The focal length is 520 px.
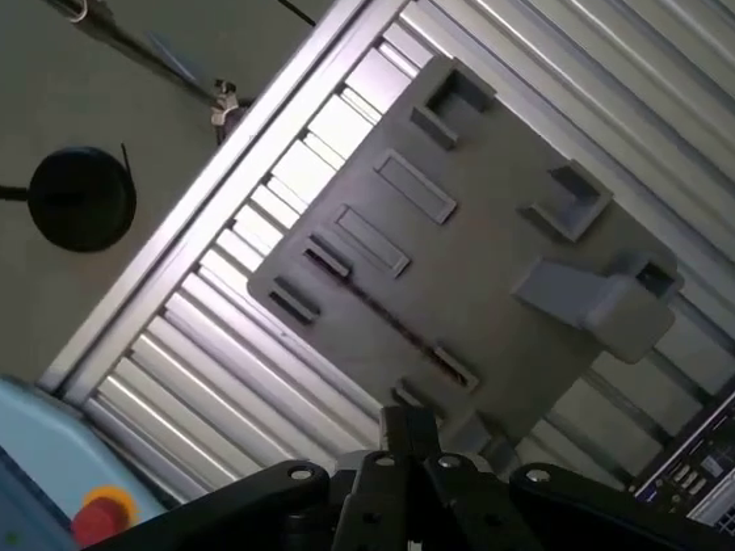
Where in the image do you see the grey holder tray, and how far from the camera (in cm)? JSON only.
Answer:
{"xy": [494, 248], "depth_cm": 34.7}

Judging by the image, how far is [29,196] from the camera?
997mm

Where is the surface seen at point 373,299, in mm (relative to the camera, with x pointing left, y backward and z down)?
(-4, -351, 16)

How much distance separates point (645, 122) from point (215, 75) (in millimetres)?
987

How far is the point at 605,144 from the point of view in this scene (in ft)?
1.135

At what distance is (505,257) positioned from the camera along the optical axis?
1.140ft

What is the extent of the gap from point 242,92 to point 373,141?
0.880 meters

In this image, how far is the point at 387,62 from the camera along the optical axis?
0.344m

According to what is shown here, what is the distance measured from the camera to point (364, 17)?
0.342m

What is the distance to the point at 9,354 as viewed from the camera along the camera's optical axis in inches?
47.75

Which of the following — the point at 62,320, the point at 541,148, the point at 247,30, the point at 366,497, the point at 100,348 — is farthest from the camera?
the point at 62,320

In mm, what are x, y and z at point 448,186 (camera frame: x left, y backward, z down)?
(-53, -343, -59)

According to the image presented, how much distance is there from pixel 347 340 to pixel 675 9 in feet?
1.009

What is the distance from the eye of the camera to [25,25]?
1124 mm

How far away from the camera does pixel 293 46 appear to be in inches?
43.41

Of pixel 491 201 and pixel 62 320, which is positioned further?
pixel 62 320

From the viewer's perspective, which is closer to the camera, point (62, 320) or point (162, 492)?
point (162, 492)

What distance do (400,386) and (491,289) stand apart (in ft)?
0.293
